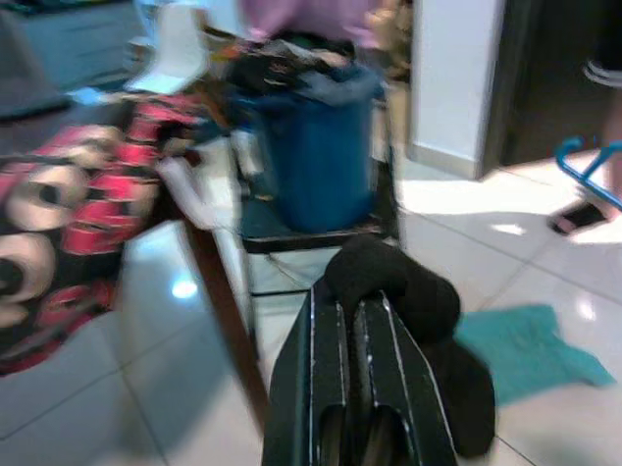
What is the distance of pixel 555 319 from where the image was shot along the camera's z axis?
3.089ft

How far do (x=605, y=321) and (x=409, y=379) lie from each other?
110.5cm

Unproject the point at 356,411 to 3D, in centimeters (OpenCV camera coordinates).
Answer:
(0.8, 3.3, 7.2)

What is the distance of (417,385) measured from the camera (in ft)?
0.233

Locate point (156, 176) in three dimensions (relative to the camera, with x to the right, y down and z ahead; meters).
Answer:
(-0.143, -0.052, 0.368)

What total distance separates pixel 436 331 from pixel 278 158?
75.2 centimetres

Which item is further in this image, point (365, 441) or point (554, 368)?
point (554, 368)

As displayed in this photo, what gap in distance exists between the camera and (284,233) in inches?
33.72

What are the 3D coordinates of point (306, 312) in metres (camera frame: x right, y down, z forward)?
(-0.001, 0.017, 0.086)

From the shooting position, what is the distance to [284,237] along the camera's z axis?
0.850m

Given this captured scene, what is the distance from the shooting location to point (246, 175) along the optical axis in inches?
35.92

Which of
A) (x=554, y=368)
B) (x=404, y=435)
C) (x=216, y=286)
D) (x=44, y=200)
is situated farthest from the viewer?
(x=554, y=368)

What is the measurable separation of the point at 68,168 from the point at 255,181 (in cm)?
58.2

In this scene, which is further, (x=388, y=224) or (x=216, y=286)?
(x=388, y=224)

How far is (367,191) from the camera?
86.3cm

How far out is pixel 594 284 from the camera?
1020 mm

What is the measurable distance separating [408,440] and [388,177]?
870 millimetres

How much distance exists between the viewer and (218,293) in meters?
0.539

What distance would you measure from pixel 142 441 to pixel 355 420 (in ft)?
3.222

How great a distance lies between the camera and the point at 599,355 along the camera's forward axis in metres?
0.863

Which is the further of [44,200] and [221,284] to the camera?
[221,284]

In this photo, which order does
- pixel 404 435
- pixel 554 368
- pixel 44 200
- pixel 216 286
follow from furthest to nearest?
pixel 554 368
pixel 216 286
pixel 44 200
pixel 404 435
